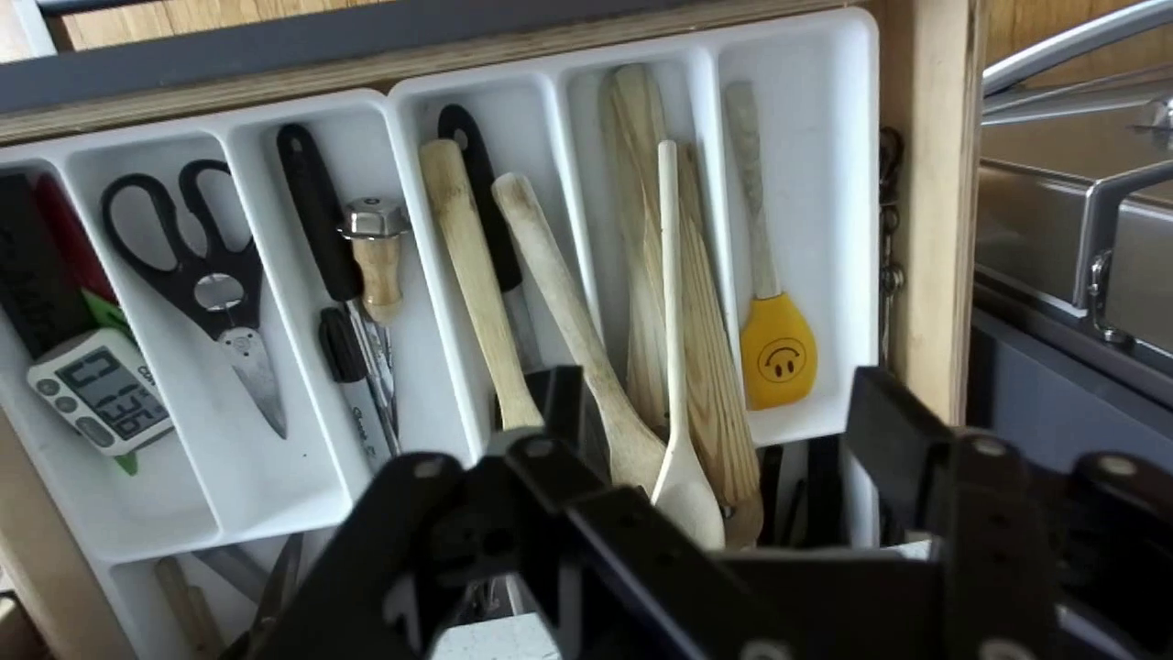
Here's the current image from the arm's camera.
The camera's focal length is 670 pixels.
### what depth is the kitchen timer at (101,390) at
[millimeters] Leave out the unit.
447

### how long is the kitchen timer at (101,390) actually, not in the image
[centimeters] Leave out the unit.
8.7

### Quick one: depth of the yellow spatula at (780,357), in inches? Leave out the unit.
19.3

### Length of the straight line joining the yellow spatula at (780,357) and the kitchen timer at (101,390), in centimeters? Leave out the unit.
46.6

